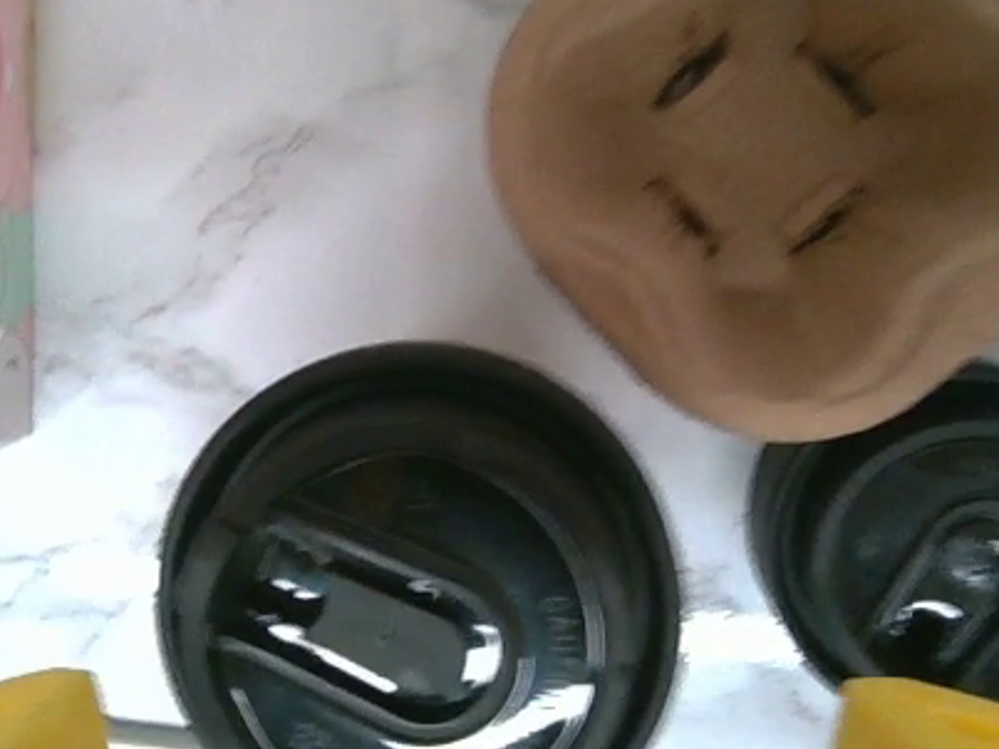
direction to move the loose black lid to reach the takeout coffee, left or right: left
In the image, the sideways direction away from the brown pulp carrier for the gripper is left.
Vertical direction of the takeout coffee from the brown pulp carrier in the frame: down
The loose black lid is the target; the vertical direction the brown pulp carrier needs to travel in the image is down.
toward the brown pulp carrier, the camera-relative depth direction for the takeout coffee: farther
